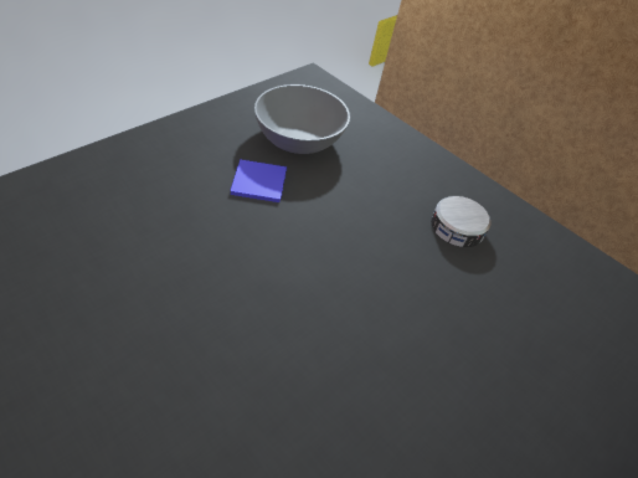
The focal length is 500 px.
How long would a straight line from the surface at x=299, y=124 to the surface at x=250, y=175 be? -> 0.180 m.
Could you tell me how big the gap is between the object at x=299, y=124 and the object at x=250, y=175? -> 0.029 m.
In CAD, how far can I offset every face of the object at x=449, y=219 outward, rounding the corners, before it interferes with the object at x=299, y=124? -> 0.198 m.
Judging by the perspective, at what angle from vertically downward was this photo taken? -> 43°.
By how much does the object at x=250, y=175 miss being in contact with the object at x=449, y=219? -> 0.244 m.
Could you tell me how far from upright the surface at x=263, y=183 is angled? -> 90°.
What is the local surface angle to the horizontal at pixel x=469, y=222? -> 0°.
